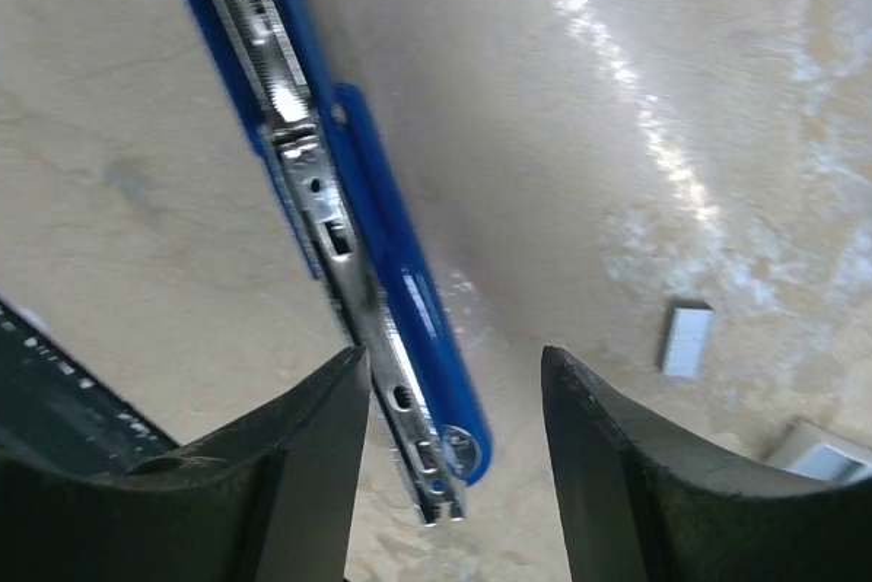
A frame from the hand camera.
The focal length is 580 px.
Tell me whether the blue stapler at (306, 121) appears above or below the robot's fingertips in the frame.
Above
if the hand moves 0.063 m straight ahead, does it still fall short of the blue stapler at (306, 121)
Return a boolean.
False
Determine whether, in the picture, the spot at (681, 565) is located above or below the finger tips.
Below
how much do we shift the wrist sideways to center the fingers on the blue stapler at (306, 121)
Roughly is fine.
Left 4 cm
